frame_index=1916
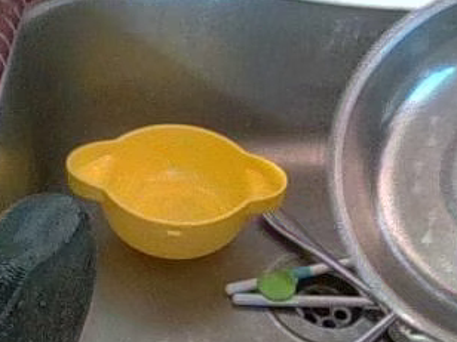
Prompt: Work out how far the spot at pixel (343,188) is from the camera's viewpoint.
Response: ~255 mm

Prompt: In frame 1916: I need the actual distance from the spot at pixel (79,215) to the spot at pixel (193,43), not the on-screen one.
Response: ~351 mm

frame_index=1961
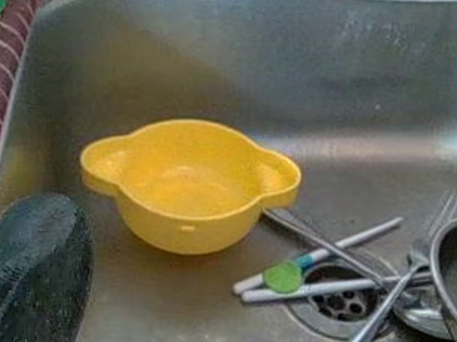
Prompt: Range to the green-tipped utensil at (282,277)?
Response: ~393 mm

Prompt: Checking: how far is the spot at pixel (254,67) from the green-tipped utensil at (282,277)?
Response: ~160 mm

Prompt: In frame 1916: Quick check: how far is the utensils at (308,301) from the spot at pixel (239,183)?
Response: ~93 mm

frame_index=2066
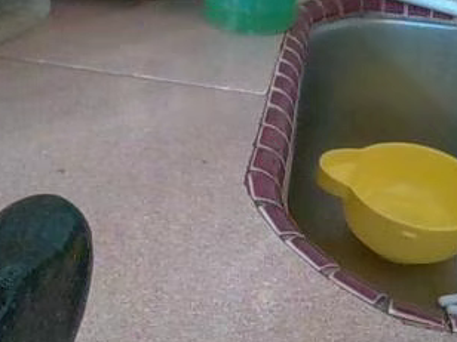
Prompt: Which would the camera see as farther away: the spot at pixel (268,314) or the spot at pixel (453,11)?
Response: The spot at pixel (453,11)

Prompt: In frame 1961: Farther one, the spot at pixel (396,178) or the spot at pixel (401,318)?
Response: The spot at pixel (396,178)

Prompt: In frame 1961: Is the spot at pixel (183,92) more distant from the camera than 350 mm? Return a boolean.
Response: True

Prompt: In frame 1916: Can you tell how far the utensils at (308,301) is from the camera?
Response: ~389 mm

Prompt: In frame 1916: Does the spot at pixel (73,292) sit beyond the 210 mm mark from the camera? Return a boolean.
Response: False

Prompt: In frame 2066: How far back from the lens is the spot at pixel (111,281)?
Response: ~191 mm

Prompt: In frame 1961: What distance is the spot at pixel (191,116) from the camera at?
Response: ~458 mm

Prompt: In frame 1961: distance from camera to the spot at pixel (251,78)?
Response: ~456 mm

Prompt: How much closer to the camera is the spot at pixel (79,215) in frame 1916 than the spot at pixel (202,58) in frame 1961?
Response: 344 mm

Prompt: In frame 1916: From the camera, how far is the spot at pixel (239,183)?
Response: ~415 mm

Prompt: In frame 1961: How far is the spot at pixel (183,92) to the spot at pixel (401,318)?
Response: ~222 mm

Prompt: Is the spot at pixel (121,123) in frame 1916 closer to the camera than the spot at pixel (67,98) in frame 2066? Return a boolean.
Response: False

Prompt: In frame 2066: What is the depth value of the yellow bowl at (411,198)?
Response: ~437 mm

